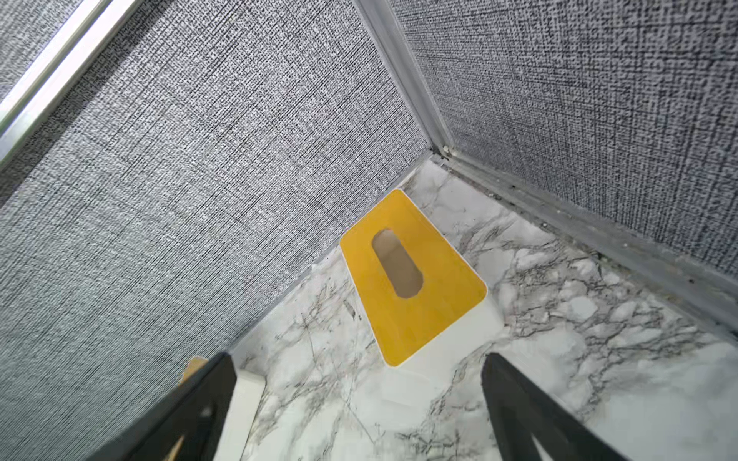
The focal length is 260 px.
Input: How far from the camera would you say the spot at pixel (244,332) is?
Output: 59.8 cm
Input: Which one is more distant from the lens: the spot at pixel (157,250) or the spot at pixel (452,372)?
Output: the spot at pixel (157,250)
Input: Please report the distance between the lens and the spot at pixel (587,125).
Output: 27.3 cm
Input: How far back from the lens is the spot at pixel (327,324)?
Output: 47.0 cm
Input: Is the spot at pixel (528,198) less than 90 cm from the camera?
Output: yes
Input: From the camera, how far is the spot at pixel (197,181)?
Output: 42.7 cm
